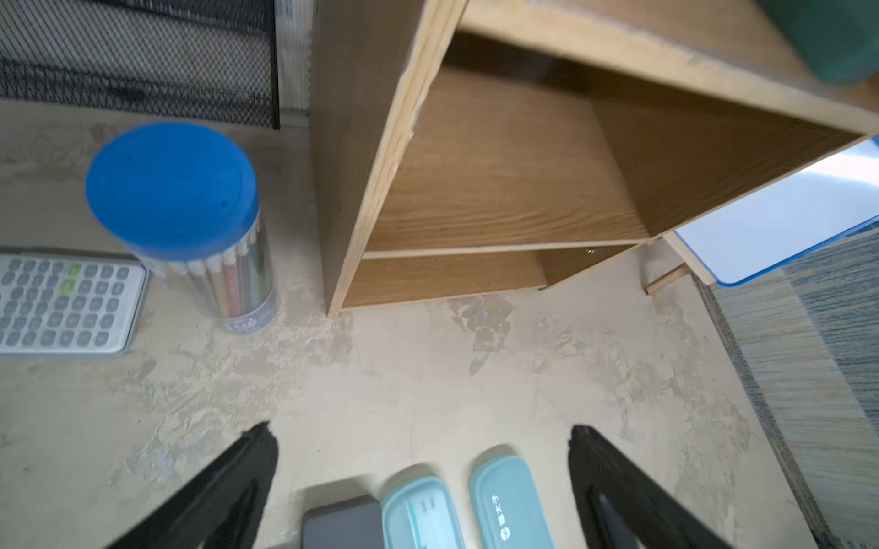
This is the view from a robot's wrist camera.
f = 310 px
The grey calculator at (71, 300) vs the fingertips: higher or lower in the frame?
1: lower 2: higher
2

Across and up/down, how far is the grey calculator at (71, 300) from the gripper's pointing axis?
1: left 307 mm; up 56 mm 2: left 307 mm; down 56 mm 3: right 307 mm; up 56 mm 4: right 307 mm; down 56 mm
2

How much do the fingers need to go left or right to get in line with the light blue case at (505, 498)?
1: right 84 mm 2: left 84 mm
1

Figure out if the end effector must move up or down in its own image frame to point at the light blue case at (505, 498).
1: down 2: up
1

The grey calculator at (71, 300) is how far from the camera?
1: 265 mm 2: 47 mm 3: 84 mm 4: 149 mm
1

